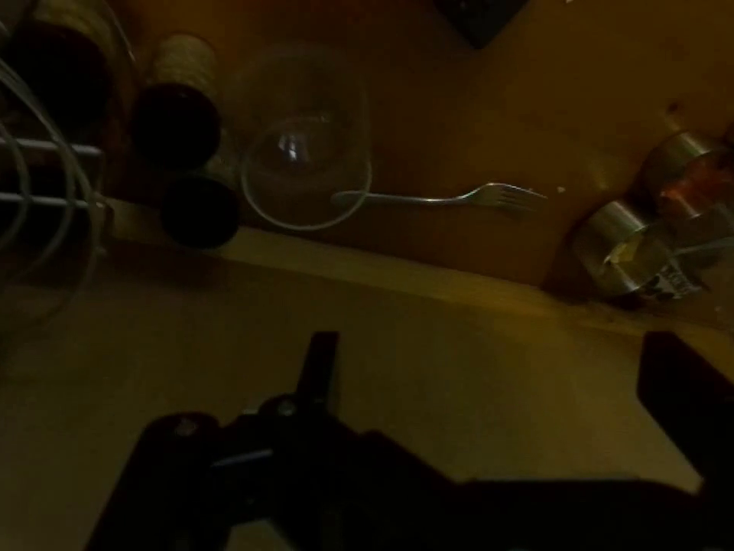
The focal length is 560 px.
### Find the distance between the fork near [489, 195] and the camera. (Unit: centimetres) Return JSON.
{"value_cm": 47.1}

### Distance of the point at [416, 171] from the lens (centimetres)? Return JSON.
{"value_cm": 44.3}

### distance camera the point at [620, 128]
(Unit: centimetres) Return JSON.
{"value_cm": 44.8}

